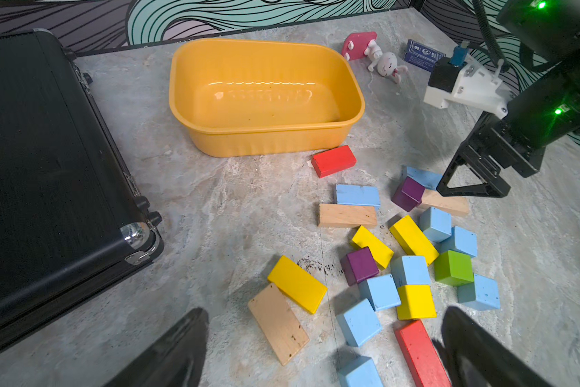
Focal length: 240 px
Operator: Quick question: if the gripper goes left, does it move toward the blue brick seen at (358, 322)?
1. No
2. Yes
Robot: 1
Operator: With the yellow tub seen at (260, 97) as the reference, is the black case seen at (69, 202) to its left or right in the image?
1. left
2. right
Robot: 1
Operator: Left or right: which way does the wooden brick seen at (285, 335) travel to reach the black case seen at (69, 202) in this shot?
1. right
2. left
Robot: 2
